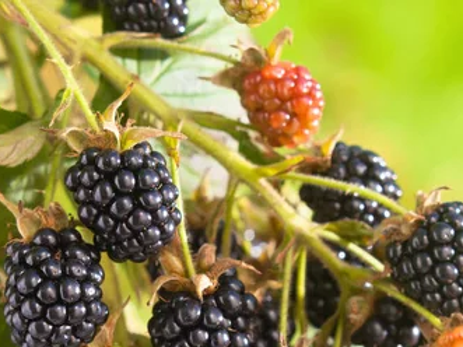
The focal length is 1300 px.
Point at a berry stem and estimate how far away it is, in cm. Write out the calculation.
Pixel: (158, 45)
Edges: (101, 38), (238, 59)
Span in pixels = √((238 − 101)² + (59 − 38)²) = 139 px
True span ≈ 2.9 cm
Depth = focal length × true span ÷ span in pixels = 1300 × 2.9 ÷ 139 = 27.1 cm
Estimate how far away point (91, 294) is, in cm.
23.7
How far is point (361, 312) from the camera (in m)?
0.258
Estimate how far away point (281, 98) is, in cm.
26.9
